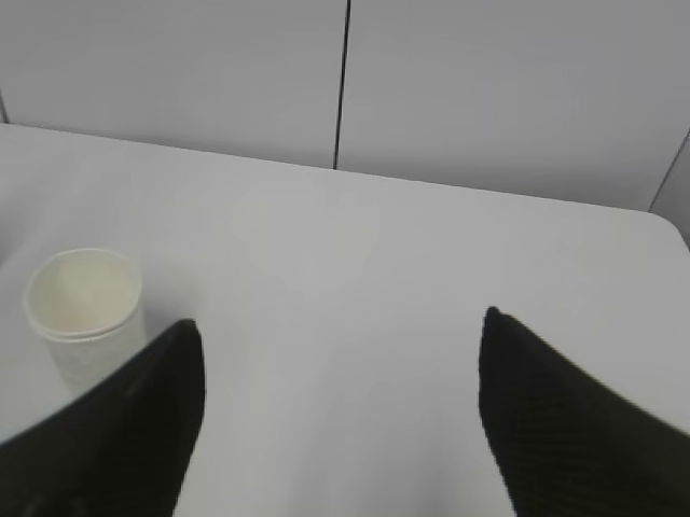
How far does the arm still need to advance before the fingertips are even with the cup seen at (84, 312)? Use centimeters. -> 21.6 centimeters.
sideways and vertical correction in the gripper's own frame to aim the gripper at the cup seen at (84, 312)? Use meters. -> Left: 0.173 meters, then down: 0.124 meters.
